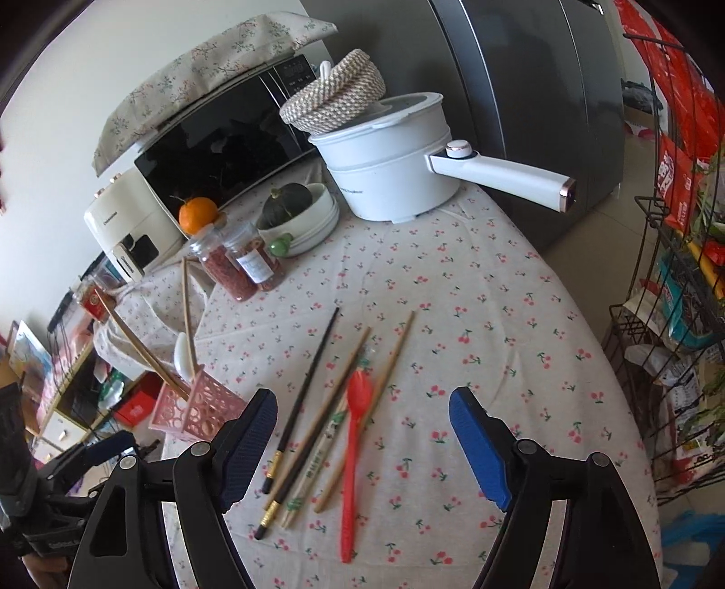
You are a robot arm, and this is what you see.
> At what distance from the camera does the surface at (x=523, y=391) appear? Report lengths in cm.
approximately 21.2 centimeters
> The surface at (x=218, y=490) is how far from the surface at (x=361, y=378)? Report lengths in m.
approximately 0.216 meters
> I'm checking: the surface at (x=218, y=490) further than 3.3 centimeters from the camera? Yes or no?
yes
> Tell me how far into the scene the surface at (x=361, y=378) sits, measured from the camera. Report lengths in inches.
approximately 10.7 inches
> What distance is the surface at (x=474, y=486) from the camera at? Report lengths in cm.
approximately 18.0 centimeters
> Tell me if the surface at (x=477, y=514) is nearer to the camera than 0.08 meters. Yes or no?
no
